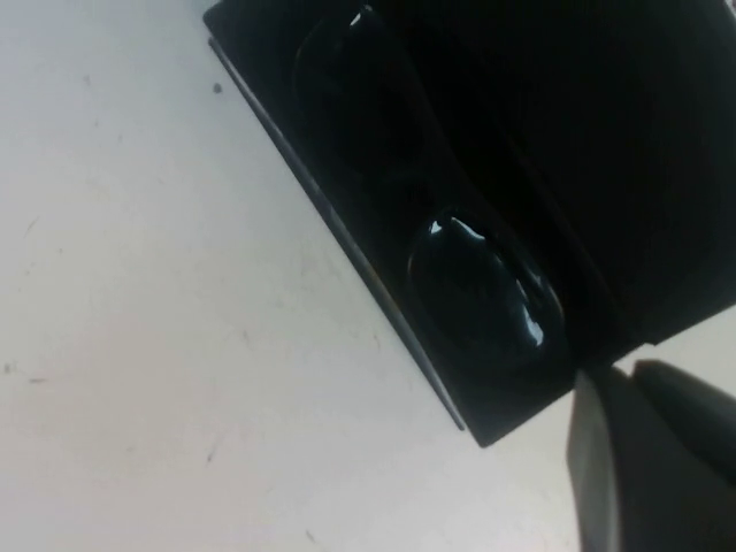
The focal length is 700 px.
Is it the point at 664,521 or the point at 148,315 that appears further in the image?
the point at 148,315

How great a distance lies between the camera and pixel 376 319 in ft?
0.832

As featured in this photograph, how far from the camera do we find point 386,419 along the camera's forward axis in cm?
25.4

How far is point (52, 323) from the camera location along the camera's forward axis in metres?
0.248

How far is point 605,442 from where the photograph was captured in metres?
0.104

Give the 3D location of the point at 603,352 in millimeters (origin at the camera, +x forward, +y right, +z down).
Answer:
(239, 81, 21)

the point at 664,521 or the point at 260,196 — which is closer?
the point at 664,521

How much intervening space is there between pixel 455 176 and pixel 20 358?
0.165 metres

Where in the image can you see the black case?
(346, 236)

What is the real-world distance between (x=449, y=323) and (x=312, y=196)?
0.219 ft

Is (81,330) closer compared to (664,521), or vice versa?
(664,521)

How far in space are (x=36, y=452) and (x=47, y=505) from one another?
1.9 cm

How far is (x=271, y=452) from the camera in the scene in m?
0.252

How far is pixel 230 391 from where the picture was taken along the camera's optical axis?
0.825 feet

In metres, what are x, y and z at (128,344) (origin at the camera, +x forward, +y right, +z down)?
(0.250, -0.085, 0.019)

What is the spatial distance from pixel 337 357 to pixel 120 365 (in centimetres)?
7.7

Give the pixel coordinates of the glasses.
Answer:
[483,289]

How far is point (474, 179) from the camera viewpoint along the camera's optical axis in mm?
242

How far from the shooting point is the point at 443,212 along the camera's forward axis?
0.243m
